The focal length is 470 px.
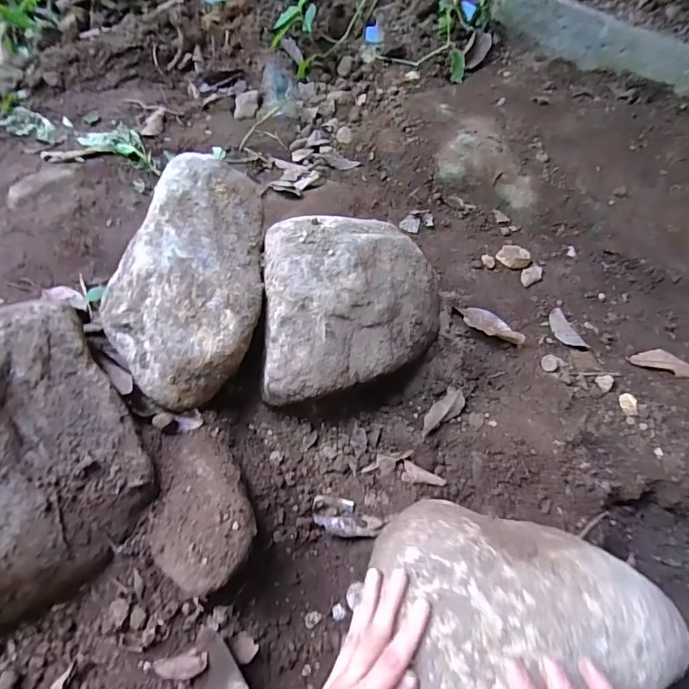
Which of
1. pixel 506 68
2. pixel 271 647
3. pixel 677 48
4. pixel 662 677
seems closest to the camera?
pixel 662 677

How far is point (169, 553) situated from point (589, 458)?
49.2 centimetres

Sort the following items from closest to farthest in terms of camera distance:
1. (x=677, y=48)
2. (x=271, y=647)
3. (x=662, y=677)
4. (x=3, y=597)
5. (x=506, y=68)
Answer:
(x=662, y=677), (x=3, y=597), (x=271, y=647), (x=677, y=48), (x=506, y=68)

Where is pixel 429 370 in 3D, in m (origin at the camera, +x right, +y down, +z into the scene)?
(0.115, 0.035, 0.635)

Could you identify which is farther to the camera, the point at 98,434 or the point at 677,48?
the point at 677,48

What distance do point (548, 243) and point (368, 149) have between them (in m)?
0.345

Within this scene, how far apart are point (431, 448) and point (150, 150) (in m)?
0.699

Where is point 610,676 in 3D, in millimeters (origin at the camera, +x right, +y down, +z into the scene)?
(183, 228, 323)

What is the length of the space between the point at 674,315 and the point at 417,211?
40.5cm

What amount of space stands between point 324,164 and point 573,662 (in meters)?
0.755

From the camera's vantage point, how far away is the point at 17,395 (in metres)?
0.447

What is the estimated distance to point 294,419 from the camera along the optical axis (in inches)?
24.35

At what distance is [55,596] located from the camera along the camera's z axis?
1.618 ft

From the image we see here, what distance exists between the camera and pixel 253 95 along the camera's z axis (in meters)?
0.899

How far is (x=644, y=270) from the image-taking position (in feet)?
2.300

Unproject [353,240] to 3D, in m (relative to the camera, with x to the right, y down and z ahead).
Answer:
(0.010, -0.119, 0.539)

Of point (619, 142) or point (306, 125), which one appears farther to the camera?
point (306, 125)

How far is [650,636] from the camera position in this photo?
33.5 centimetres

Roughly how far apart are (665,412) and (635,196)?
0.345 m

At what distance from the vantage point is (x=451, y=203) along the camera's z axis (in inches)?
30.46

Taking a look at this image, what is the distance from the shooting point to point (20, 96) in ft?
2.893

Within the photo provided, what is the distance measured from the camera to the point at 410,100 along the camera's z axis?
0.845 metres
